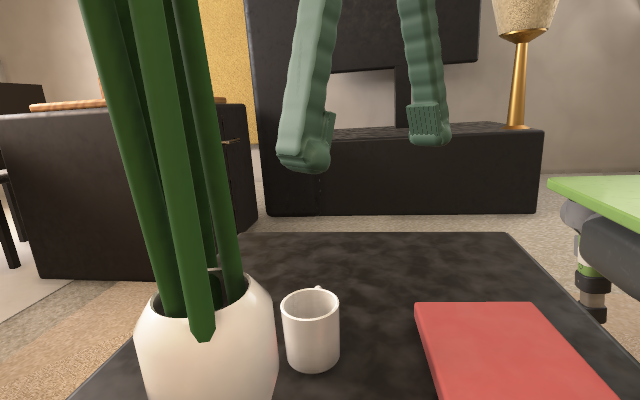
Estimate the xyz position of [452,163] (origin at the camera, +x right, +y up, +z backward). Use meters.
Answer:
(0.820, 0.226, -2.117)

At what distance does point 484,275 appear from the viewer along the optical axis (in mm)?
593

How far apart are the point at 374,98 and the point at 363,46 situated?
1.676 ft

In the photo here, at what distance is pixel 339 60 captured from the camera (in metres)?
2.921

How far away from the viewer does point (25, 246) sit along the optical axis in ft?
6.949

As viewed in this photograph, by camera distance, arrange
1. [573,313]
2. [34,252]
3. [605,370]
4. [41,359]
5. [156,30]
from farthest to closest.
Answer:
[34,252]
[41,359]
[573,313]
[605,370]
[156,30]

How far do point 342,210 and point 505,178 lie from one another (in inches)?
40.42

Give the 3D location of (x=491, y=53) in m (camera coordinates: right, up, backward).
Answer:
(1.490, 1.273, -2.973)

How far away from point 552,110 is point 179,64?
361.3 cm

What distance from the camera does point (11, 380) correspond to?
1.002 m

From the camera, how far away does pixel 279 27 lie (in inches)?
79.77

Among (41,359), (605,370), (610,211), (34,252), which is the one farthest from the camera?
(34,252)

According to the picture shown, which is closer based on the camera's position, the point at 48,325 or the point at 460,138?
the point at 48,325

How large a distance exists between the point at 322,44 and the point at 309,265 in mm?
508

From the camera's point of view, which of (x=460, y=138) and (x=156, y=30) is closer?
(x=156, y=30)

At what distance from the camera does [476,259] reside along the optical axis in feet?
2.144

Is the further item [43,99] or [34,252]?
[43,99]

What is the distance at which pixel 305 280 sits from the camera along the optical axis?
24.23 inches

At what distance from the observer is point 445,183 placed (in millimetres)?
2157

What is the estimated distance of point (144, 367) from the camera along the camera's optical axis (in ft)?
0.534

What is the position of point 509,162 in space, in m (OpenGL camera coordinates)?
(1.143, 0.226, -2.064)

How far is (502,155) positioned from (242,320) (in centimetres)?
223.1

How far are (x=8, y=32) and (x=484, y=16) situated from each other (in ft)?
15.615
